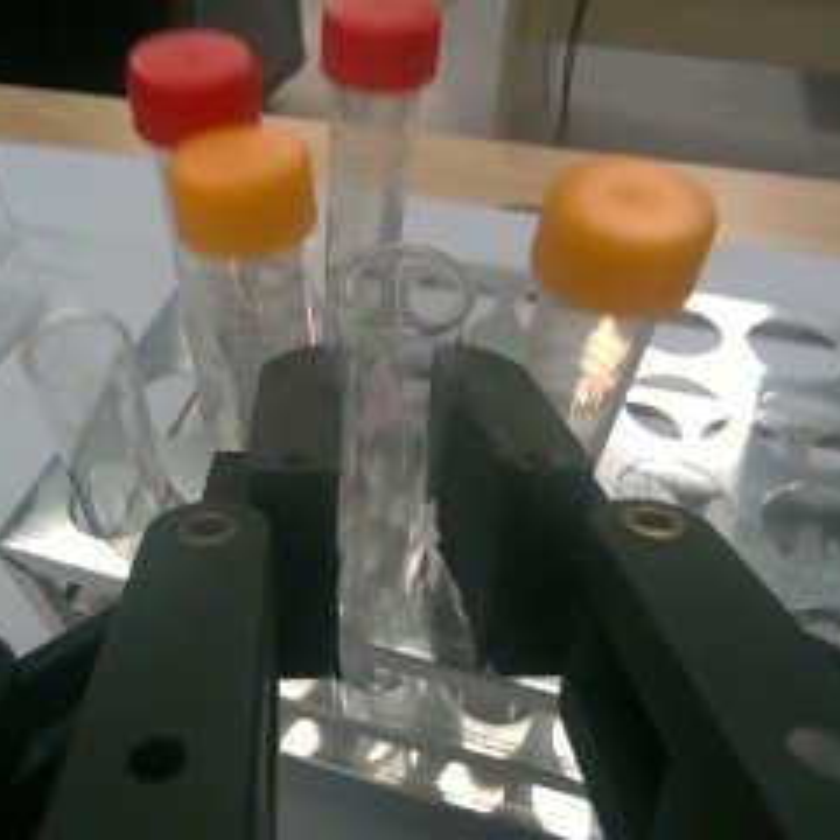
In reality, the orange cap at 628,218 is 2 centimeters wide.
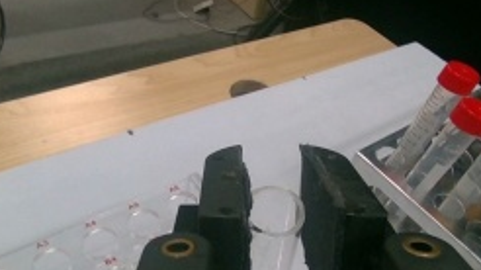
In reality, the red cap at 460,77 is 2 centimeters wide.
